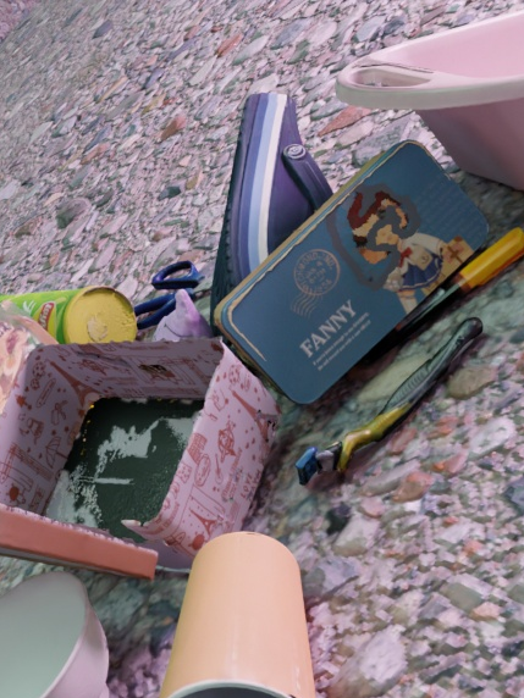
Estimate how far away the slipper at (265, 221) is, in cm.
84.2
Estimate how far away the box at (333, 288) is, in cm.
71.9
